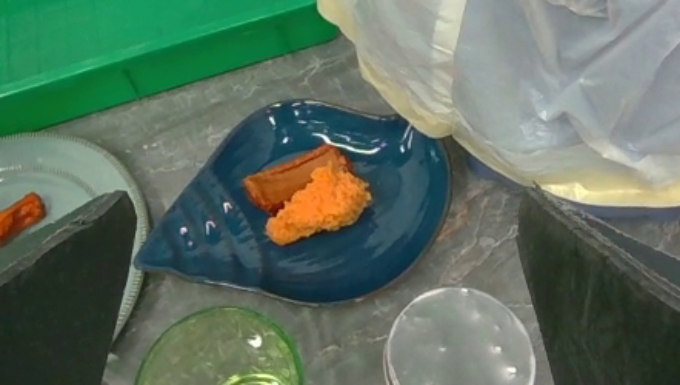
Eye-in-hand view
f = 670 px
depth of the surface at 194,200
Answer in a sentence.
That's 45.4 cm.
Compute the depth of the surface at 86,63 in camera coordinates. Answer in a sentence.
The surface at 86,63 sits about 47.8 cm away.
Need depth of the surface at 171,290 from the camera. Tell me briefly.
45.0 cm from the camera.
what is distance of the surface at 314,174 to the camera
Tell me briefly.
Approximately 43.5 cm.
